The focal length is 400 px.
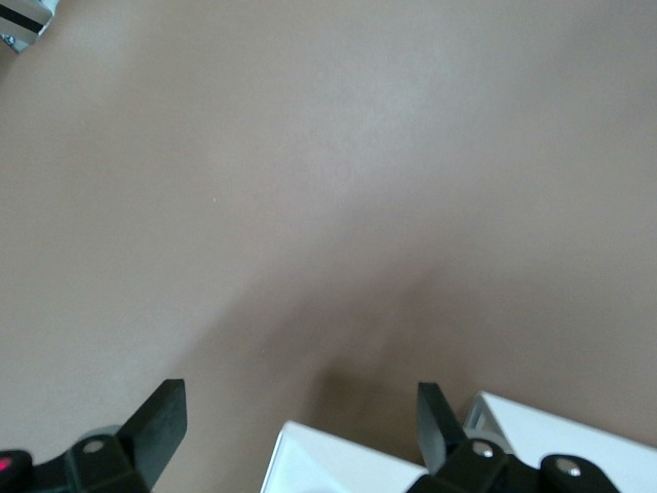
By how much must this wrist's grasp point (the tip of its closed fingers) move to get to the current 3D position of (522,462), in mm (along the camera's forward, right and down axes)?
(-58, 62, -2)

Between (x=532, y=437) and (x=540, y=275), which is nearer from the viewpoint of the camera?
(x=532, y=437)

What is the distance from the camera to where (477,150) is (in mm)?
371

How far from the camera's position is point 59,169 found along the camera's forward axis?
1.340 feet

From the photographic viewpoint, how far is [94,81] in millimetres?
392

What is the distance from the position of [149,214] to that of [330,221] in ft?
0.61

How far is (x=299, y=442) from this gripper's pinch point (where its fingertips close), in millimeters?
128

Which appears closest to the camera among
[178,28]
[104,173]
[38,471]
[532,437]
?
[38,471]

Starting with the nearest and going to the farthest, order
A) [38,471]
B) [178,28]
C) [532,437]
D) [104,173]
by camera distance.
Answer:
1. [38,471]
2. [532,437]
3. [178,28]
4. [104,173]

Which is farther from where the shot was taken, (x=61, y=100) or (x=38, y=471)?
(x=61, y=100)

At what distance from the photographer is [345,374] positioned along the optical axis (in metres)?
0.42

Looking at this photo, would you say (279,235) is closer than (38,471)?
No

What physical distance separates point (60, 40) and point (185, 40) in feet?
0.42

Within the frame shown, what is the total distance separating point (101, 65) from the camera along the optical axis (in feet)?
1.27

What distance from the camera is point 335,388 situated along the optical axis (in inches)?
16.61

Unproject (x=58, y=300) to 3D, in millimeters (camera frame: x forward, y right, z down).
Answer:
(432, -300, 57)

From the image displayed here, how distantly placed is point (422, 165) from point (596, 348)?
0.25 metres

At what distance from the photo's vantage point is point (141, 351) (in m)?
0.43

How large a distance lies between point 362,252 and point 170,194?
203 millimetres

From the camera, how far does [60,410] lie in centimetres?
45.4

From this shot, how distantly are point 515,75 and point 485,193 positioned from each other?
0.357ft

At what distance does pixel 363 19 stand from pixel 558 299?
1.067ft

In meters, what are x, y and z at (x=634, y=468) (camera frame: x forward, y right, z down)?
(0.335, 0.258, 0.187)

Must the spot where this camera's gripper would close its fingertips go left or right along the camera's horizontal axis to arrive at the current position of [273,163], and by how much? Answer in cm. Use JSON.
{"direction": "left", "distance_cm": 4.6}

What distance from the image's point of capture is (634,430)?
401 millimetres

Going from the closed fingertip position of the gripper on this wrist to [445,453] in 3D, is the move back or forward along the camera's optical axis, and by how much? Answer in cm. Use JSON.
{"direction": "back", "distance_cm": 5.0}

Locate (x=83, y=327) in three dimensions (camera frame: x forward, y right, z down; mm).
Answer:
(435, -273, 87)
